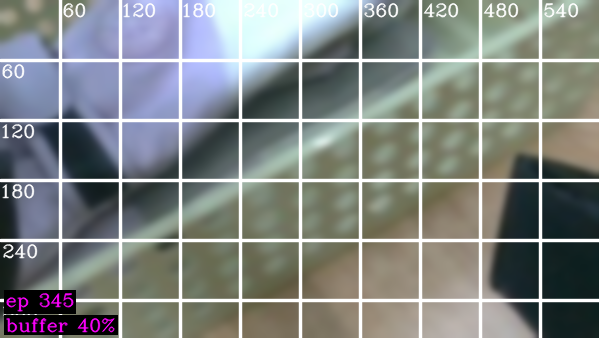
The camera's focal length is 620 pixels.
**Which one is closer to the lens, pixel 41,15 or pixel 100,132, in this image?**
Pixel 100,132, it seems.

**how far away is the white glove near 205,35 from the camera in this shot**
0.228m, roughly.

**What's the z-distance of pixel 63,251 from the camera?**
Close to 0.207m.

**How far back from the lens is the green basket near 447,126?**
Looks like 0.216m.

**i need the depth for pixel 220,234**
0.184m from the camera.

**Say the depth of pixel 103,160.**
The camera is 0.199m from pixel 103,160.

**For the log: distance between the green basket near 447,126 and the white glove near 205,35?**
About 0.091m.

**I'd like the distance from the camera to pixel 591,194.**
Maybe 0.085m.

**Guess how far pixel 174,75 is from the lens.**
I'd estimate 0.222m.

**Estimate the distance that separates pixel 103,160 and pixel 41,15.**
Close to 0.159m.

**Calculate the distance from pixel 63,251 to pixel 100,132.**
0.045m or so.

